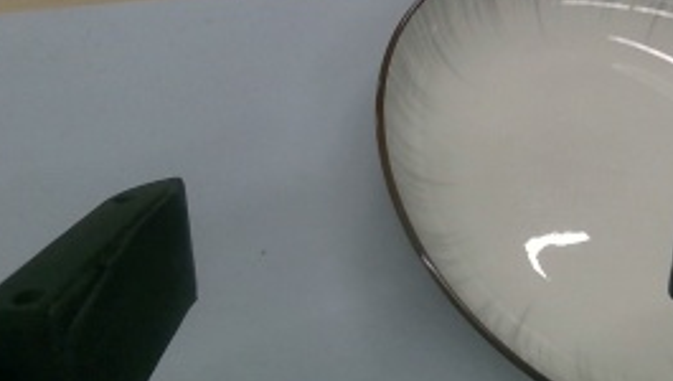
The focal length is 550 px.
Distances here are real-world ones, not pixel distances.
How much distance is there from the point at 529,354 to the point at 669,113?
119mm

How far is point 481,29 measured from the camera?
205mm

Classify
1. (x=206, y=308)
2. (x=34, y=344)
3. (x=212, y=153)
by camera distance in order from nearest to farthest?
(x=34, y=344)
(x=206, y=308)
(x=212, y=153)

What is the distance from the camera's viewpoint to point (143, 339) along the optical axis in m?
0.080

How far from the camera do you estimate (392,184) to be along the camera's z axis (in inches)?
5.94

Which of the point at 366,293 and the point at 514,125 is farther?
the point at 514,125

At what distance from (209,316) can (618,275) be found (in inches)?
5.06

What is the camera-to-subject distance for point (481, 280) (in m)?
0.170

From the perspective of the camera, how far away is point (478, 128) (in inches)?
7.65

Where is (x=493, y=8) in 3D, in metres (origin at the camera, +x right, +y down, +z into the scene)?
(0.061, -0.070, 0.205)

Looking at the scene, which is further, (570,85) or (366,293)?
(570,85)

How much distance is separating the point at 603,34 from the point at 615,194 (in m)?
0.076

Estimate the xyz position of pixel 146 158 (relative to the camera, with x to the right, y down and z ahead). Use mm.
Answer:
(-62, -11, 186)

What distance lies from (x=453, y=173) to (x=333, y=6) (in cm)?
9.0

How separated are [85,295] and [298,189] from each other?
4.69 inches

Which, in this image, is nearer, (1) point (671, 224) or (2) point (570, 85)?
(1) point (671, 224)

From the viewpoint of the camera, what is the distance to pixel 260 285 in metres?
0.169

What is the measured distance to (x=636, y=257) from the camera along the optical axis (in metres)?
0.177

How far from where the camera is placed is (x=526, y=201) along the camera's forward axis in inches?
7.22

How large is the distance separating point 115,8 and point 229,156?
80 mm

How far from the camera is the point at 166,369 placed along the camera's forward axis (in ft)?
0.510

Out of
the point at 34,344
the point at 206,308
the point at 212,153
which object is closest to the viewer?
the point at 34,344

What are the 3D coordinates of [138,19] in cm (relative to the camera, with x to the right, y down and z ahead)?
(-7.5, -6.5, 21.3)
